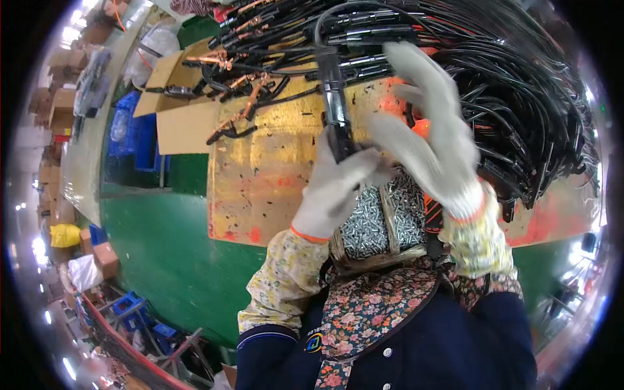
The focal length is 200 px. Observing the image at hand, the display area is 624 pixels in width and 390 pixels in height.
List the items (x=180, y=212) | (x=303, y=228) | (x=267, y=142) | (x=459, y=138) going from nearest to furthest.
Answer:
(x=459, y=138)
(x=303, y=228)
(x=267, y=142)
(x=180, y=212)

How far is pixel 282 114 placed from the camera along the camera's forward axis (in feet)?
1.214

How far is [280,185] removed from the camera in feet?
1.255

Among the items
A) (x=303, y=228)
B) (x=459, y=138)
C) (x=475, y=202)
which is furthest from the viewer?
(x=303, y=228)

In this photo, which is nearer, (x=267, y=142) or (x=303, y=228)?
(x=303, y=228)

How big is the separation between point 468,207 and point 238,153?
1.314 ft

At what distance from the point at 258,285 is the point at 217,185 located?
0.232 meters

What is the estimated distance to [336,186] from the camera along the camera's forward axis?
236mm

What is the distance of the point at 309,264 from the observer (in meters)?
0.270

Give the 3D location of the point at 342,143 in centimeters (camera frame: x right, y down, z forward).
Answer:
(3.0, -6.7, 23.9)

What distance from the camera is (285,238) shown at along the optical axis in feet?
0.893

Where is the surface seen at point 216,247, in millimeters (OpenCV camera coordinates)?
(-687, 338, 1196)

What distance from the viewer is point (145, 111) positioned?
1.680ft

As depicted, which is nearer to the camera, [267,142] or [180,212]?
[267,142]

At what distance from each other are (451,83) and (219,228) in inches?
18.39

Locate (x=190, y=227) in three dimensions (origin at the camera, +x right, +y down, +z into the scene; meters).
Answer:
(-0.891, 0.212, 1.185)

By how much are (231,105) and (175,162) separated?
3.879 feet

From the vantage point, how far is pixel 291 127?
37.1 centimetres

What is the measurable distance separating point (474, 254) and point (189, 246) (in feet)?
4.930

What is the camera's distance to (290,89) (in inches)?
14.35

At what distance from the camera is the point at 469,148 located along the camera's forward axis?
14.3 cm

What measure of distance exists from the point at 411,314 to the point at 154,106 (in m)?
0.921

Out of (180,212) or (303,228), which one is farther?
(180,212)
